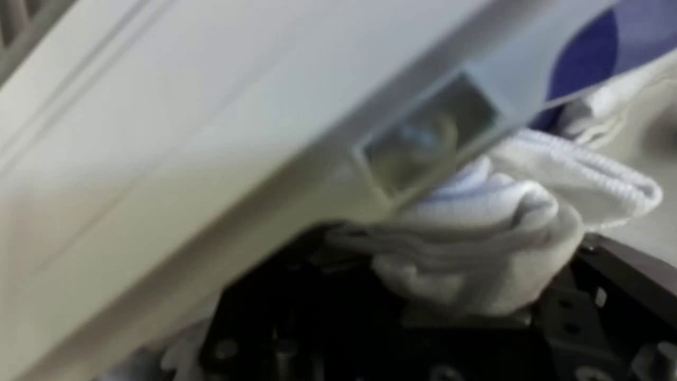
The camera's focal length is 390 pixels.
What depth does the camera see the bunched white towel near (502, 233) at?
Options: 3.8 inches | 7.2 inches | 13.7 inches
3.8 inches
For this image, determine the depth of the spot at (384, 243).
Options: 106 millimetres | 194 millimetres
106 millimetres
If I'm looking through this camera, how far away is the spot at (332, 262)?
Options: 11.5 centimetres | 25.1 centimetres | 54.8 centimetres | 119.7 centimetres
11.5 centimetres
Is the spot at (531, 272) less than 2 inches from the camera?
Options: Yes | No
No
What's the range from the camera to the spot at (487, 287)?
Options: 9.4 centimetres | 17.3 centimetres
9.4 centimetres
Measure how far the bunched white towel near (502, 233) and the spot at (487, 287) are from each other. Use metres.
0.014 metres
